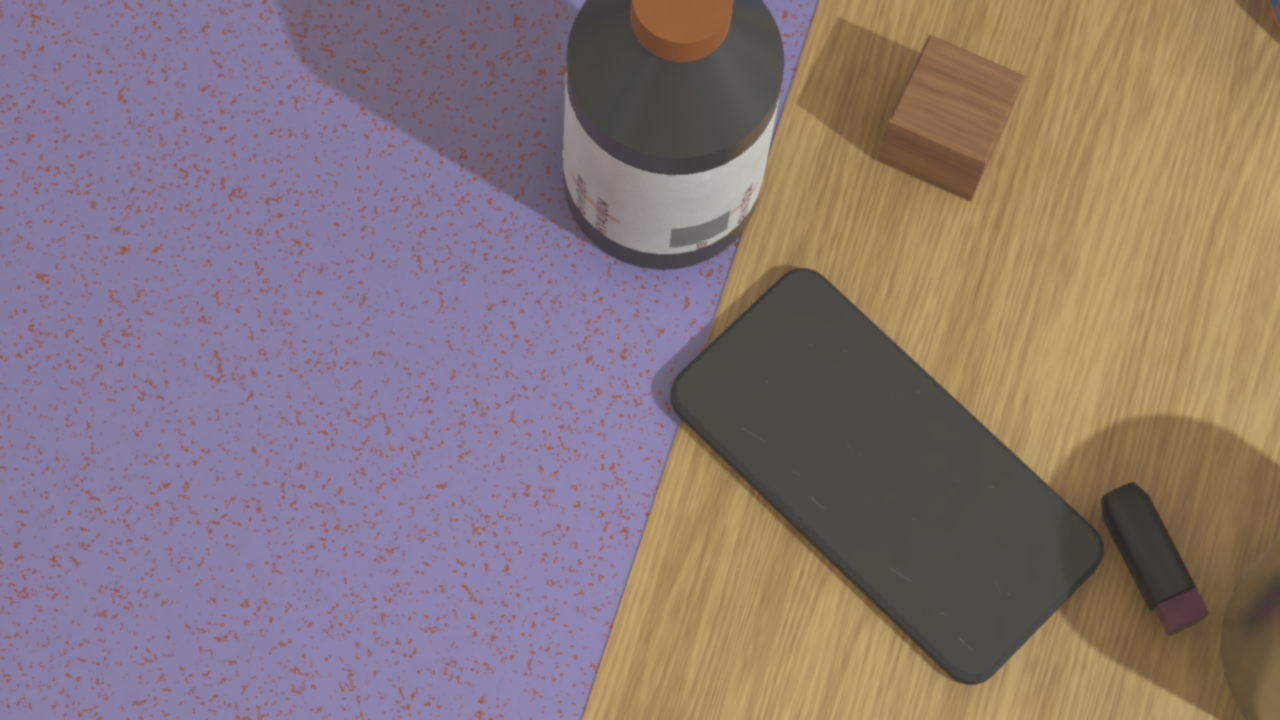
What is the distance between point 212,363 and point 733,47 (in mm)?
212

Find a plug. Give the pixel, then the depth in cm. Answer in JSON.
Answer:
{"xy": [1152, 558], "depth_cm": 92.8}

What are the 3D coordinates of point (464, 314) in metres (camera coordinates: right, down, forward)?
(-0.059, -0.015, 0.963)

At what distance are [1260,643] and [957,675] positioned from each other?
97mm

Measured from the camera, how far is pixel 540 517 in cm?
94.1

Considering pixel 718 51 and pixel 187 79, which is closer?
pixel 718 51

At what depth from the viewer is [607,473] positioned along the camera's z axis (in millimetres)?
947

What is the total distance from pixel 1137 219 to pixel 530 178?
20.7 cm

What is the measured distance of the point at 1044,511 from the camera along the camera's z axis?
93.9 cm

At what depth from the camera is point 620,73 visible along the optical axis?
34.29 inches

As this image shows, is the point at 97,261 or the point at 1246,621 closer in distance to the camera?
the point at 1246,621

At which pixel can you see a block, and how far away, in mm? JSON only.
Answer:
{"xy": [950, 117], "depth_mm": 954}

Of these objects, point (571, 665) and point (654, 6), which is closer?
point (654, 6)

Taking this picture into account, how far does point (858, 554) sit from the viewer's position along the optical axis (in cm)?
93.2

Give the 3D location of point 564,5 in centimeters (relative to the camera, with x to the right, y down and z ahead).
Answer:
(-2.6, -12.3, 100.2)

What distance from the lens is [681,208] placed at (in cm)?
91.9

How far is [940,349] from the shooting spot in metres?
0.965

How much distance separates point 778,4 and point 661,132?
0.483 ft

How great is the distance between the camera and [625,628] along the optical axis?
930 millimetres
